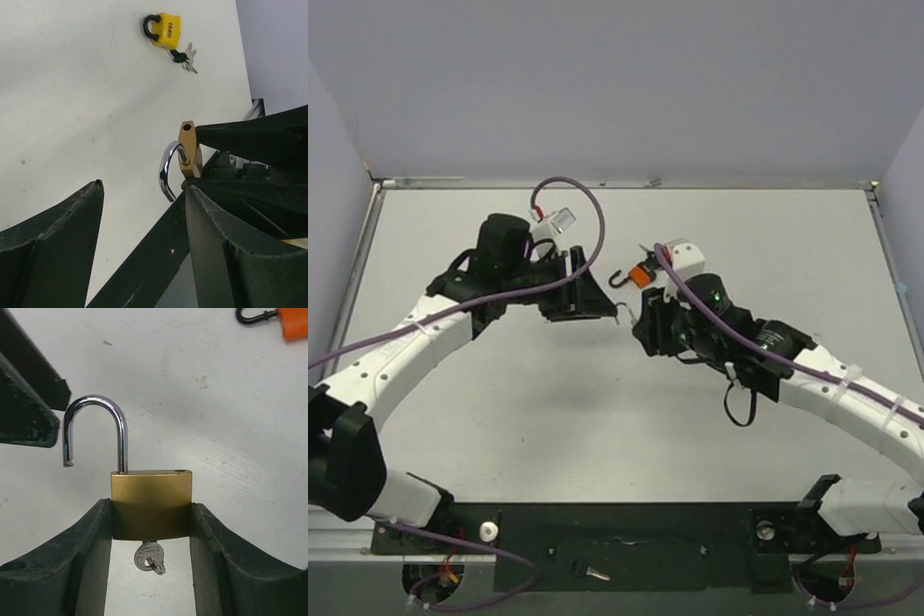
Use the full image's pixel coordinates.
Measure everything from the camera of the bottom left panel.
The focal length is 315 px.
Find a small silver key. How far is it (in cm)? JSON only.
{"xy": [149, 554], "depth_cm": 15.4}
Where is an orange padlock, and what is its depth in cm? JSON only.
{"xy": [301, 311], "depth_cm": 30.7}
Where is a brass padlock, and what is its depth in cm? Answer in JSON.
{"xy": [153, 490], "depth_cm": 13.8}
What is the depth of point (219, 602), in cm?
7.3
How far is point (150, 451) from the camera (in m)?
0.347
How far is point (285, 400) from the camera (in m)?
0.322
